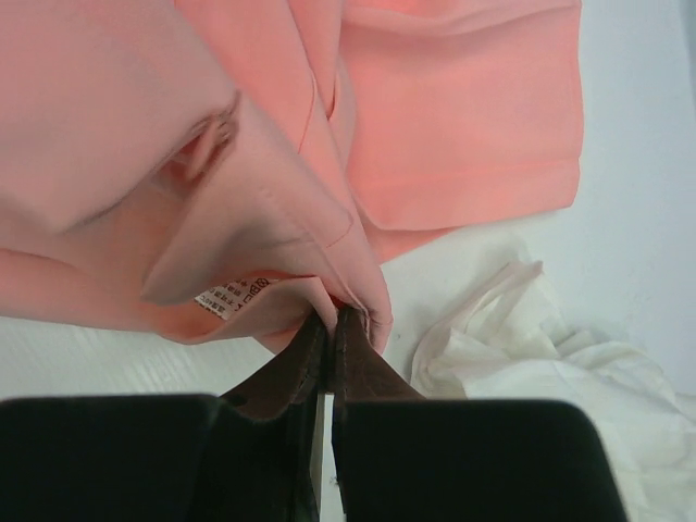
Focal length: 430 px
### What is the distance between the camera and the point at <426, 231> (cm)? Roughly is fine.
~25 centimetres

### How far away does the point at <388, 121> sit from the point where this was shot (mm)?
~221 millimetres

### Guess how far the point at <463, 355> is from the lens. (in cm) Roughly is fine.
~23 centimetres

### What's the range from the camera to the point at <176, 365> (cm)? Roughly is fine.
~22 centimetres

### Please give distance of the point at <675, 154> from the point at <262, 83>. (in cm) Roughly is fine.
~31 centimetres

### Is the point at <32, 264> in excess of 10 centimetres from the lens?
Yes

